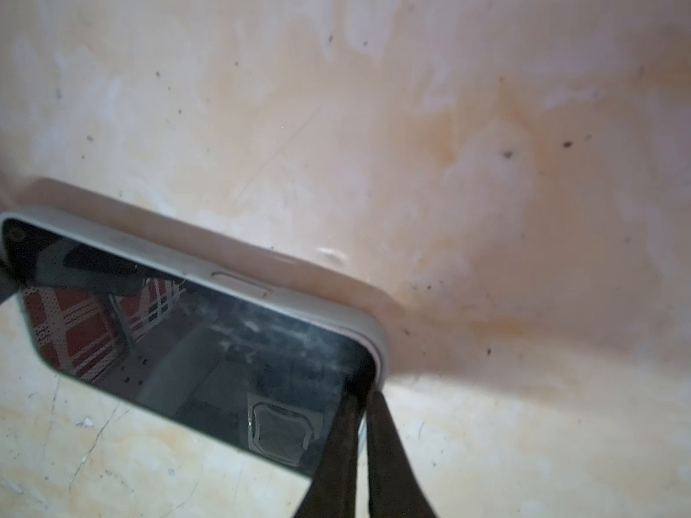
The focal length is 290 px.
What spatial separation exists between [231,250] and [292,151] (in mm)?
40

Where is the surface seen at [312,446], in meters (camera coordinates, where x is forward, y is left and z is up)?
(0.121, 0.013, -0.072)

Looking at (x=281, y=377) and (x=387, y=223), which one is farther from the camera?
(x=281, y=377)

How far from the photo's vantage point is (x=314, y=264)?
97 millimetres

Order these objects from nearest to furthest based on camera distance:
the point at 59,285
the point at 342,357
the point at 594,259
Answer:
1. the point at 594,259
2. the point at 342,357
3. the point at 59,285

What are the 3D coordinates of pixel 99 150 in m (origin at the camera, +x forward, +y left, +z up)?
(0.104, 0.084, 0.035)

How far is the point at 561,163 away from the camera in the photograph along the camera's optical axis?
70 mm

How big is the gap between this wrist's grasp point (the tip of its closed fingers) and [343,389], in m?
0.013

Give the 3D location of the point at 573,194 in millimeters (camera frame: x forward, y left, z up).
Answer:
(71, -59, 16)

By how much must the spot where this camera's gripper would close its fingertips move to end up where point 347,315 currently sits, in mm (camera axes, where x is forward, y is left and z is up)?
(2, 4, 31)

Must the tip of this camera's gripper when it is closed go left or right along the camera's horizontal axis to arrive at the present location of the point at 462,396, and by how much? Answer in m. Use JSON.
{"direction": "right", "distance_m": 0.036}

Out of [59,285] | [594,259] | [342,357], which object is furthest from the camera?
[59,285]

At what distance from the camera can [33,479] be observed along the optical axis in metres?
0.201

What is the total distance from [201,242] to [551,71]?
113mm

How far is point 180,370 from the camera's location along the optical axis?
0.126 m

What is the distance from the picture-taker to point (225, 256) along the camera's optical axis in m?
0.105

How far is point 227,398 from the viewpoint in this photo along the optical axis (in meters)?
0.124

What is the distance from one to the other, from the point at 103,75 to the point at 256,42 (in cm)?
5.4

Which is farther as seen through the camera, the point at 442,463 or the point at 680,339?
the point at 442,463

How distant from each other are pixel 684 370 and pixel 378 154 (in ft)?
0.344

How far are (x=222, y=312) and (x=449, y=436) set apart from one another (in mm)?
94

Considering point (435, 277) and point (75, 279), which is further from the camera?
point (75, 279)

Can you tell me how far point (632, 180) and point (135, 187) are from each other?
0.487ft

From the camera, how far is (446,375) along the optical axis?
9.9 cm

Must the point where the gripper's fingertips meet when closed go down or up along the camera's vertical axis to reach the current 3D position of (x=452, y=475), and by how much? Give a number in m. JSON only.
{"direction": "down", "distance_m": 0.031}

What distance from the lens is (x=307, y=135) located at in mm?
84

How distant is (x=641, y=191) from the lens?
67 mm
